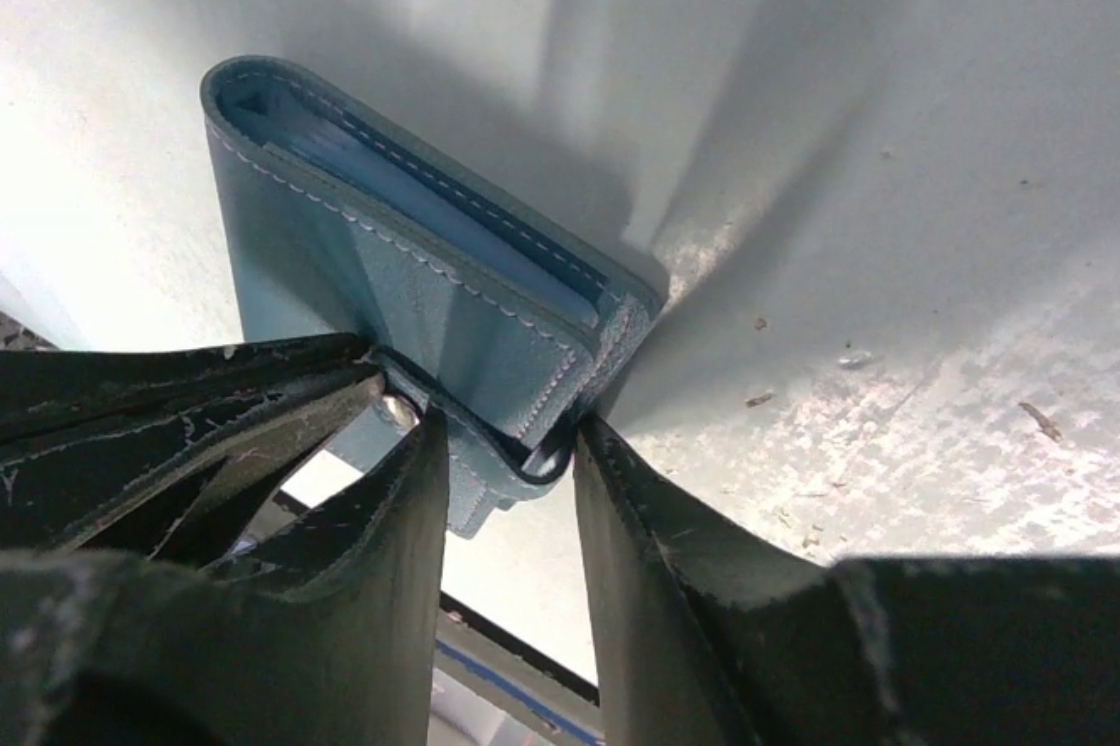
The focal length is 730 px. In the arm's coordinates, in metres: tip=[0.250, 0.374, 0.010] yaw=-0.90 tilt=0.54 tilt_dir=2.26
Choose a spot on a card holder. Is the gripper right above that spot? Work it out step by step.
Card holder: at (386, 248)
Where the gripper would land: (511, 427)
Offset right in the picture ≈ -0.015 m
Offset up in the picture ≈ 0.052 m
Picture right, in the arm's axes = (cos(yaw), sin(yaw)) = (cos(-0.90), sin(-0.90)) = (0.622, -0.783)
Picture up, in the arm's axes = (-sin(yaw), cos(yaw)) = (0.783, 0.622)
Move = offset right * picture right + offset up * picture up = -0.015 * (0.622, -0.783) + 0.052 * (0.783, 0.622) = (0.031, 0.044) m
New position = tip + move = (0.250, 0.374) + (0.031, 0.044) = (0.281, 0.418) m
Distance to move = sqrt(0.031^2 + 0.044^2) = 0.054 m
Lined up (within 0.02 m)? 0.054 >= 0.02, so no
